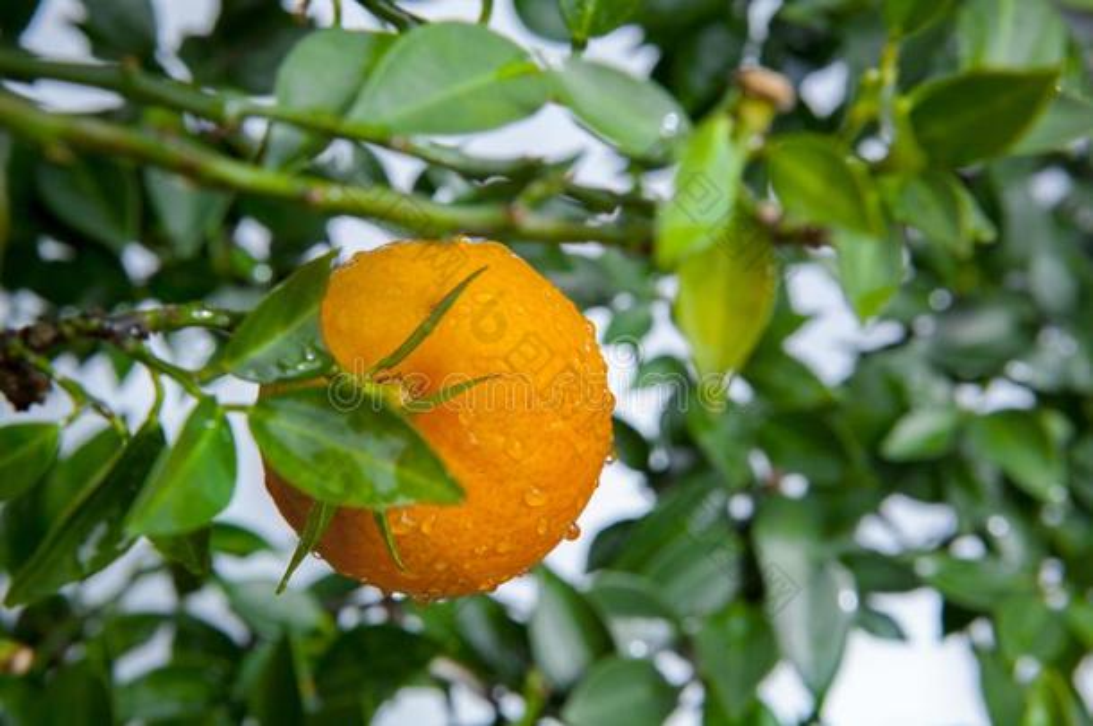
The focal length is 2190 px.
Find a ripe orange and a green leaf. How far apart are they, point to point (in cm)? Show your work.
Ripe orange: at (479, 429), depth ≈ 35.1 cm
Green leaf: at (348, 452), depth ≈ 32.8 cm
Offset across the image ≈ 1.9 cm
Depth offset = 35.1 − 32.8 = 2.3 cm
Distance = √(offset across the image² + depth offset²) = √(1.9² + 2.3²) = 3.0 cm
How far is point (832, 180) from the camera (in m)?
0.397
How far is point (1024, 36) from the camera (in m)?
0.460
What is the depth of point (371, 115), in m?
0.362
